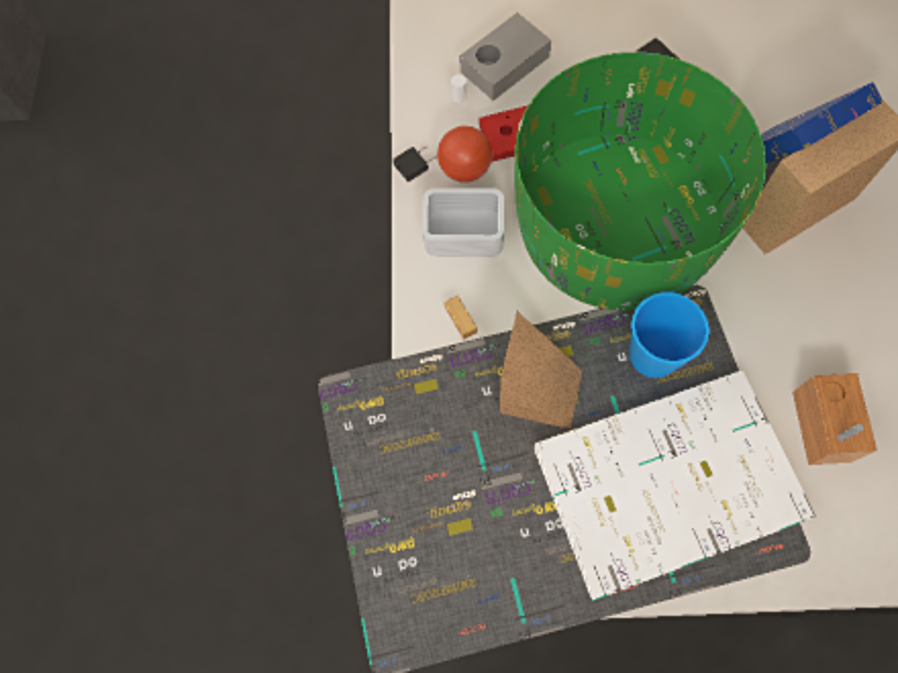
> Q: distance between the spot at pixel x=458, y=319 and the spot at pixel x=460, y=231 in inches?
4.7
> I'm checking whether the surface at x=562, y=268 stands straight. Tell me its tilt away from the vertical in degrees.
4
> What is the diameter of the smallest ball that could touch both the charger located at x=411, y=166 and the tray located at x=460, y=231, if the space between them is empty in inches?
1.8
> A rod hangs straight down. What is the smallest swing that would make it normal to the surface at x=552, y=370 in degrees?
60
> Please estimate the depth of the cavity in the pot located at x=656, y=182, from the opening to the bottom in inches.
5.5
